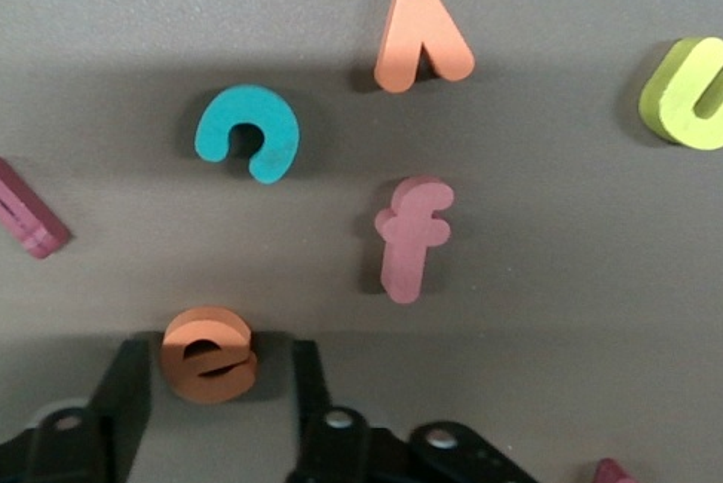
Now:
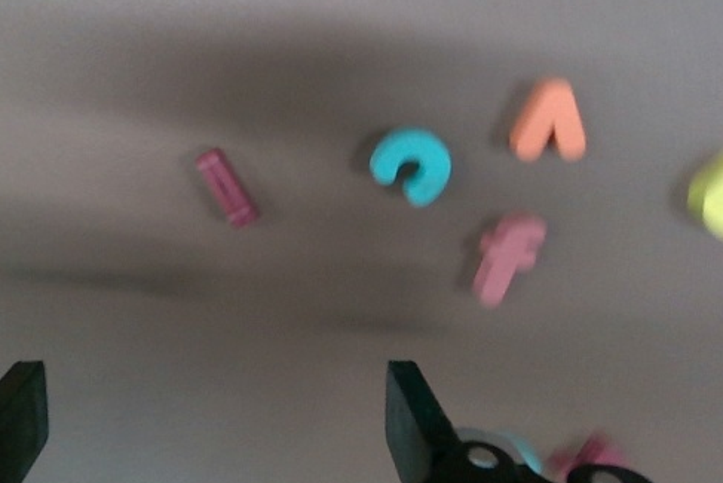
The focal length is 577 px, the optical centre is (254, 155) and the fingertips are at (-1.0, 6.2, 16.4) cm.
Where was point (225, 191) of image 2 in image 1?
[10, 211]
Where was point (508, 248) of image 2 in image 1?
[410, 223]
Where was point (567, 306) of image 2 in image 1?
[516, 287]
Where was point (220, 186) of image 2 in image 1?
[2, 205]
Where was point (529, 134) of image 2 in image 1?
[394, 61]
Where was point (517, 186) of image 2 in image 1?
[402, 135]
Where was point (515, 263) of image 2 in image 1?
[425, 240]
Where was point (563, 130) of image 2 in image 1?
[437, 46]
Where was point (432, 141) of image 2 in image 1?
[264, 95]
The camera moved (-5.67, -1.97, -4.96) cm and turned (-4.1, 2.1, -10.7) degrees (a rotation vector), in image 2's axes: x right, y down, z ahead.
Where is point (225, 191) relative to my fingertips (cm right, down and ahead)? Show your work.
In image 1: (10, 211)
Lens distortion: small
Corrected for the turn = (10, 211) rotated by (4.1, -2.1, 10.7) degrees = (-17, 121)
Disparity in x = -17 - 225 = -242 px
Pixels from centre = -17 - 254 = -271 px
Depth = (focal length * move right - pixels from centre * move ahead) / disparity = (577 * (-5.67) - (-271) * (-4.96)) / (-242) = (-3271.59 - 1344.16) / (-242) = -4615.75 / (-242) = 19.1 cm
Right of the camera = (x - centre x) * depth / focal length = (225 - 254) * 19.1 / 577 = -1.0 cm
Down from the camera = (y - centre y) * depth / focal length = (191 - 155) * 19.1 / 577 = 1.2 cm
Offset = (right, down, depth) - fingertips = (-1.0, 1.2, 19.1) - (-1.0, 6.2, 16.4) = (0.0, -5.0, 2.7) cm
Between the fingers? no
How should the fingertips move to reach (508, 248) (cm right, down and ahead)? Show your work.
In image 1: (410, 223)
Lens distortion: small
Corrected for the turn = (410, 223) rotated by (4.1, -2.1, 10.7) degrees = (375, 207)
Disparity in x = 375 - 508 = -133 px
Pixels from centre = 375 - 254 = 121 px
Depth = (focal length * move right - pixels from centre * move ahead) / disparity = (577 * (-5.67) - 121 * (-4.96)) / (-133) = (-3271.59 - (-600.16)) / (-133) = -2671.43 / (-133) = 20.1 cm
Right of the camera = (x - centre x) * depth / focal length = (508 - 254) * 20.1 / 577 = 8.8 cm
Down from the camera = (y - centre y) * depth / focal length = (248 - 155) * 20.1 / 577 = 3.2 cm
Offset = (right, down, depth) - fingertips = (8.8, 3.2, 20.1) - (-1.0, 6.2, 16.4) = (9.8, -3.0, 3.7) cm
Between the fingers? no
